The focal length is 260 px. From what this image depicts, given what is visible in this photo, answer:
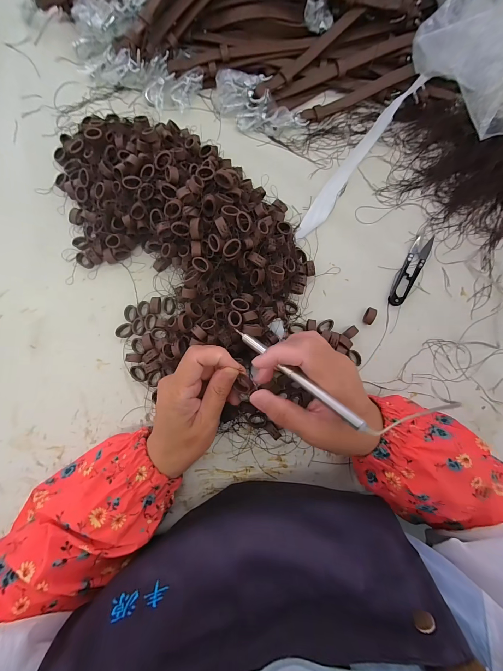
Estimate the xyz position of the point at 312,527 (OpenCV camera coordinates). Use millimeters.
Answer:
(52, 162, 221)

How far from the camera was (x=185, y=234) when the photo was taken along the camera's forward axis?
0.279 metres

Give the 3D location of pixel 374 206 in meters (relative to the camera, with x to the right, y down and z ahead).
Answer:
(0.161, -0.169, 0.342)

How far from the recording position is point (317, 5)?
32.7 centimetres

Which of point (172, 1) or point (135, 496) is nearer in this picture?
point (135, 496)

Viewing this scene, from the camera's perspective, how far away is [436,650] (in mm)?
145

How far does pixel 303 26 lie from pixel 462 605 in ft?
1.983

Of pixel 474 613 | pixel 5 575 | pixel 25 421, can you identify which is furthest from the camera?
pixel 25 421

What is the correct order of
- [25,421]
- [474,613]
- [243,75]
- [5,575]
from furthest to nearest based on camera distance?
[243,75], [25,421], [5,575], [474,613]

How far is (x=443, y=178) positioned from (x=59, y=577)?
585 millimetres

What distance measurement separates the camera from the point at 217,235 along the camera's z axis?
271mm

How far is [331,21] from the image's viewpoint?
332mm

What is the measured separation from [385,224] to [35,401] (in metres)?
0.485

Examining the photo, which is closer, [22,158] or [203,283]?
[203,283]

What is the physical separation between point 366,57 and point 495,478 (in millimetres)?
501

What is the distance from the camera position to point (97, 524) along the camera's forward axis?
0.217 m

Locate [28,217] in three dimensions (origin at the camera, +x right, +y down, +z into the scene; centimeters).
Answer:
(-29.0, -15.4, 33.9)

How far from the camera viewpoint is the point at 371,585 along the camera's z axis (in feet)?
0.586

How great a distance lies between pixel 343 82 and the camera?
1.150ft

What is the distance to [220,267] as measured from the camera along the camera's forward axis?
28.9 centimetres

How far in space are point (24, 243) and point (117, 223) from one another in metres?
0.137

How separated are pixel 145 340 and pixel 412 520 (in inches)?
13.46

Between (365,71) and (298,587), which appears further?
(365,71)
